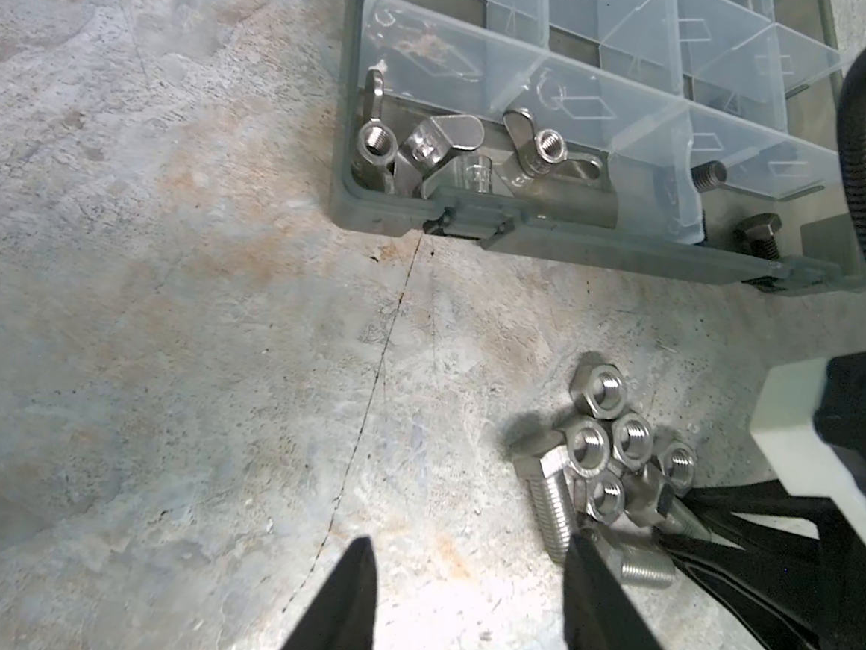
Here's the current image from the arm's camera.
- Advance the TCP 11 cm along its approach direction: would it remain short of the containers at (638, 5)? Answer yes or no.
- Yes
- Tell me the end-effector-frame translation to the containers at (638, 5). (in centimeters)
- It's 9.0 cm to the right, 8.5 cm up and 22.5 cm forward.
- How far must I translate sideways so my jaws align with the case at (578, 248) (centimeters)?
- My estimate is 5.0 cm to the right.
